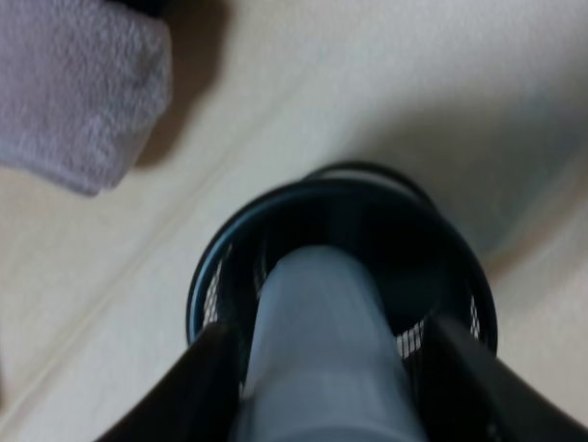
**distance camera pixel (x=216, y=219)
Answer in cm.**
27.2 cm.

**From the camera, how far is pixel (x=14, y=334) (cm)?**
29.8 cm.

**Could you check if pixel (x=148, y=57) is closer to the camera than 10 cm?**
No.

**Tell me which of pixel (x=62, y=338) and pixel (x=307, y=76) sits nearer to the lens.**
Pixel (x=307, y=76).

